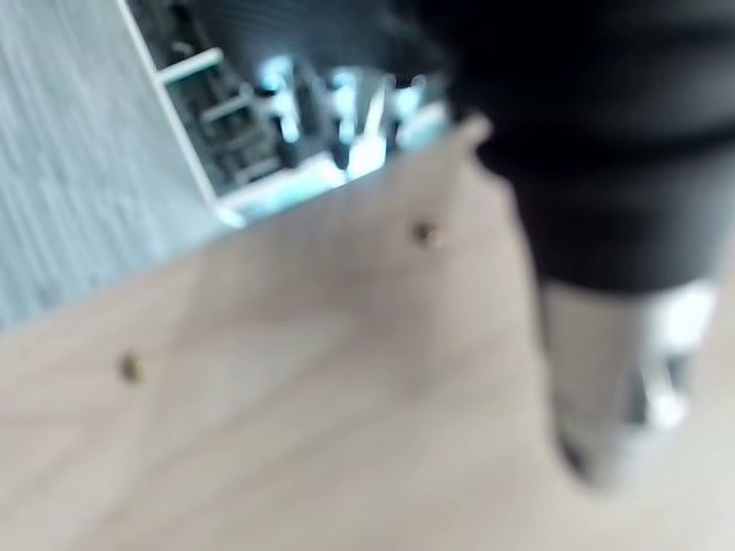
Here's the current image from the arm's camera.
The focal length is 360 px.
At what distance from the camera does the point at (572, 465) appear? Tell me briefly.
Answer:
Maybe 0.101 metres.
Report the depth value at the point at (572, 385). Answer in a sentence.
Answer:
The camera is 0.079 metres from the point at (572, 385).
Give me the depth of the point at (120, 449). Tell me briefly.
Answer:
Approximately 0.130 metres.
